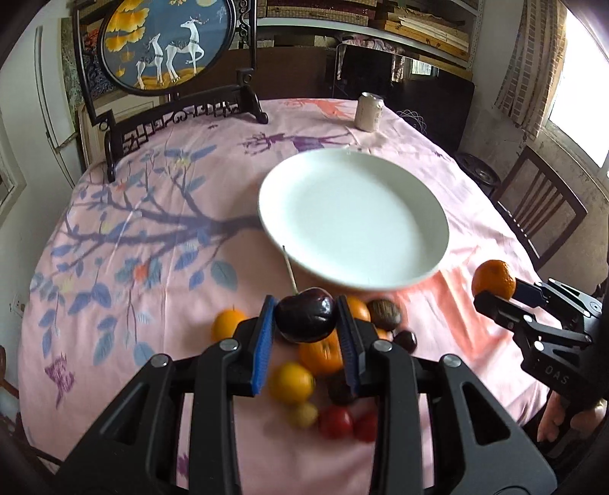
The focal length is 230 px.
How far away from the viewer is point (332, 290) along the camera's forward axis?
23.8cm

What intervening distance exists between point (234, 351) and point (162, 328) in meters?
0.178

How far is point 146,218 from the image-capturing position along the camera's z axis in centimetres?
28.5

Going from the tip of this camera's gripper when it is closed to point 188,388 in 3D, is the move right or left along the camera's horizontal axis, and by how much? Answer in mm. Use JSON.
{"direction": "left", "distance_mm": 39}

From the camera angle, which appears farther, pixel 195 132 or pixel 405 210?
pixel 195 132

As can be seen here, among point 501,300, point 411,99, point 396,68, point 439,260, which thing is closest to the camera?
point 501,300

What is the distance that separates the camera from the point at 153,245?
25.6cm

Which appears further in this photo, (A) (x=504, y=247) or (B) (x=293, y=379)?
(A) (x=504, y=247)

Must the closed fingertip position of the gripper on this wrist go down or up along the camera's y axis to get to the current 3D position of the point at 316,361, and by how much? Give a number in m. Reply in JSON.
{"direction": "down", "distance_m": 0.060}

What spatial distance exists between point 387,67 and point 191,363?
4.489 ft

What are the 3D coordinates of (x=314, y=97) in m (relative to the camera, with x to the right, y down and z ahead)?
(0.053, -0.750, 1.057)

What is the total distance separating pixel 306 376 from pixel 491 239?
361 mm

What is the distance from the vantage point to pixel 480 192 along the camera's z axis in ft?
1.229

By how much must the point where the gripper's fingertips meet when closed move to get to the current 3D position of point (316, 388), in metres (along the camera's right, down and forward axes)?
(0.011, 0.093, 0.044)

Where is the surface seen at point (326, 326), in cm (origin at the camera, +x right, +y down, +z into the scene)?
(1.1, 4.3, 11.2)

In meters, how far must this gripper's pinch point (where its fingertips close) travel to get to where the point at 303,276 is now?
0.116

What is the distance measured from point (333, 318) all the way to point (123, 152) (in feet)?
1.820

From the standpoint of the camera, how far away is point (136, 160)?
0.380m

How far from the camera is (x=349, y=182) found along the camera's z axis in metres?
0.349

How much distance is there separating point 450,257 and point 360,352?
27.2 cm

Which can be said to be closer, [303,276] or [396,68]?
[303,276]

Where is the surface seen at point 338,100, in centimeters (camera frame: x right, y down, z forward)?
(11.0, -45.6, 65.6)

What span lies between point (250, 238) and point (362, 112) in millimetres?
414

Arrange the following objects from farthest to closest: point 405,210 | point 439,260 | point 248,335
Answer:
point 405,210
point 439,260
point 248,335

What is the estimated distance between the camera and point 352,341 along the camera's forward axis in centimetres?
8.0

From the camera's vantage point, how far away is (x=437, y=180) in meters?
0.394

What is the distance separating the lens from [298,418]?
0.471 feet
